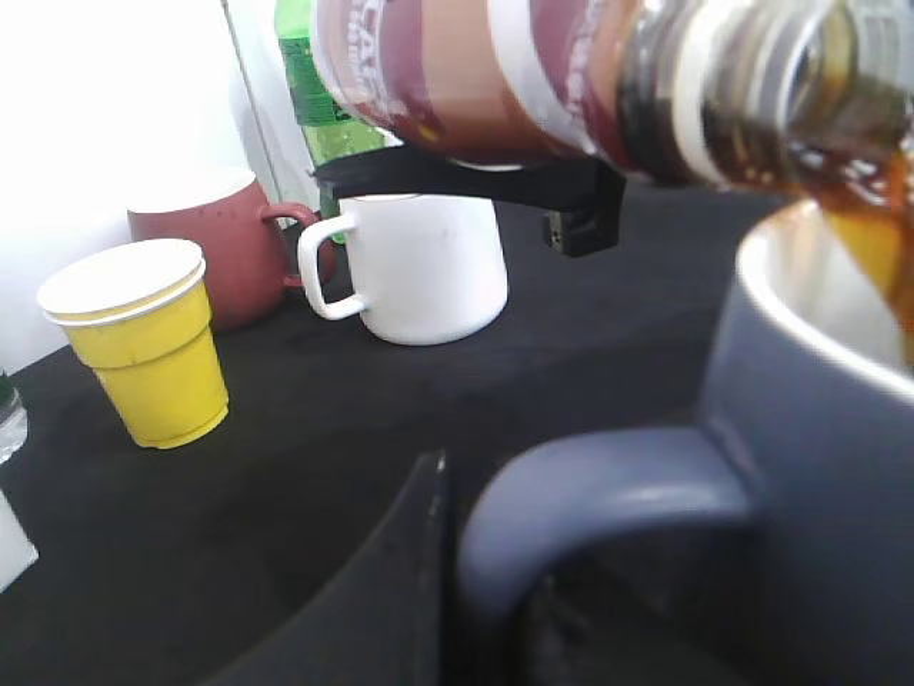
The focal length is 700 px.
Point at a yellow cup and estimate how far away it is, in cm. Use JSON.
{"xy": [150, 336], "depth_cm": 30.8}
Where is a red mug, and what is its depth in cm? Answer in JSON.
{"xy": [214, 236], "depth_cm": 41.0}
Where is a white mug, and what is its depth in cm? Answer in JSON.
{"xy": [422, 265], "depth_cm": 35.4}
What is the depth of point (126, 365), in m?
0.31
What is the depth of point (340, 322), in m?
0.42
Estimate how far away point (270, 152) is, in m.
0.58
